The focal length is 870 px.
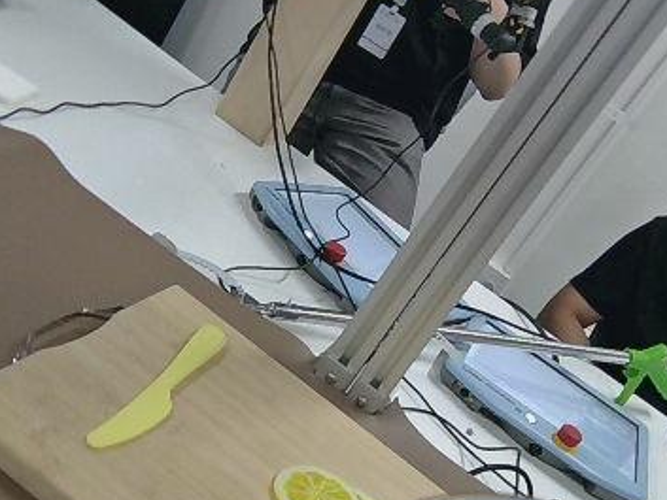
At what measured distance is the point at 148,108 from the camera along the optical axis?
128.5 cm

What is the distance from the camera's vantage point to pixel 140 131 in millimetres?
1206

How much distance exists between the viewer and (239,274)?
1026 millimetres

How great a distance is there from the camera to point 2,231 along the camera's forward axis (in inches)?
26.92

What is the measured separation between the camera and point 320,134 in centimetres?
163.4

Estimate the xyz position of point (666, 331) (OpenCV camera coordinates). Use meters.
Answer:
(0.617, 0.151, 1.576)

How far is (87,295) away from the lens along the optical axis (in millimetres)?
673

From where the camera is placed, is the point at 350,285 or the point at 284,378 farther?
the point at 350,285

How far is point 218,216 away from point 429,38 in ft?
2.351

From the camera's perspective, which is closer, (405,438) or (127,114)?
(405,438)

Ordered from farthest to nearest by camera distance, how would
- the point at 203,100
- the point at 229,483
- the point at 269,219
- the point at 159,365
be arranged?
the point at 203,100, the point at 269,219, the point at 159,365, the point at 229,483

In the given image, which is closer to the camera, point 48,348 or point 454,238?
point 48,348

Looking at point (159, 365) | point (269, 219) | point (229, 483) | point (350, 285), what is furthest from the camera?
point (269, 219)

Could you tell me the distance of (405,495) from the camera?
2.079 feet

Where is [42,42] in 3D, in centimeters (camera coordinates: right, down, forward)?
(-40.6, -29.1, 127.4)

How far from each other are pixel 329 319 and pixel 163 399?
0.428 m

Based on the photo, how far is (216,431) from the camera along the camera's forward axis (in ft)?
1.933

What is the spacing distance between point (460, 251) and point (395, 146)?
98.5cm

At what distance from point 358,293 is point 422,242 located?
0.412 metres

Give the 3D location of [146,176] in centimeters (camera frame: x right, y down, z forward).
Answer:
(-23.0, -9.1, 111.0)

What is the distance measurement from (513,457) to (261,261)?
0.384 m

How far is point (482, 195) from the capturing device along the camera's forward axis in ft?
2.111

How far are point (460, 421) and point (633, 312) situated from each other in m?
0.746
